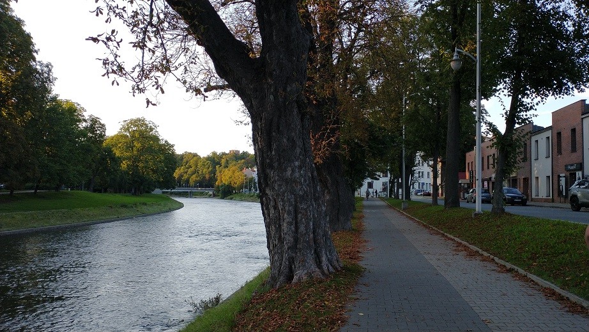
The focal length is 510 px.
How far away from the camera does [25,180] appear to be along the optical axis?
3875cm

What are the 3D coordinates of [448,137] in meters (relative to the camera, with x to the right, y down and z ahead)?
(6.92, -1.29, 23.02)

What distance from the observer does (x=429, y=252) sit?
1360 centimetres

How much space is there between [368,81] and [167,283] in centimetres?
971

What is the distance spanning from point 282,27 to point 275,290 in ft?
14.2

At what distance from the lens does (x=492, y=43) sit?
17.2m

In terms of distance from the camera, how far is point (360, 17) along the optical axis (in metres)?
13.1

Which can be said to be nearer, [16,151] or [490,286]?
[490,286]

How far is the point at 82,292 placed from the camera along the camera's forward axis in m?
13.2

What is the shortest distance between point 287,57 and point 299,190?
89.1 inches

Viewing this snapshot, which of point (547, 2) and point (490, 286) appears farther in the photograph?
point (547, 2)

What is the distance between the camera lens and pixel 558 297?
7.70m

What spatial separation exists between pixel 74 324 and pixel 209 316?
3.64 metres

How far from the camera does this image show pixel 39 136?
4406cm

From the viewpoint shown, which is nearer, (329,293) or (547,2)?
(329,293)

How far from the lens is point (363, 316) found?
6.75 metres

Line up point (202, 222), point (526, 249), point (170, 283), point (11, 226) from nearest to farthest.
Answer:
1. point (526, 249)
2. point (170, 283)
3. point (11, 226)
4. point (202, 222)

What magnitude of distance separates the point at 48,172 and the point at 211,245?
30445 millimetres

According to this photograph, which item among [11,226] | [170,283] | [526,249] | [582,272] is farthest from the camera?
[11,226]

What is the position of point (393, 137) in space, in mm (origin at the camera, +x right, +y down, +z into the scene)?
(6234, -1804, 32219)

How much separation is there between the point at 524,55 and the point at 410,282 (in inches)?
413

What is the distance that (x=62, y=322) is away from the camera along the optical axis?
403 inches

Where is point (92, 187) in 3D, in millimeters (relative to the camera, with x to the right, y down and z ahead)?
(-29095, 3125, 73875)
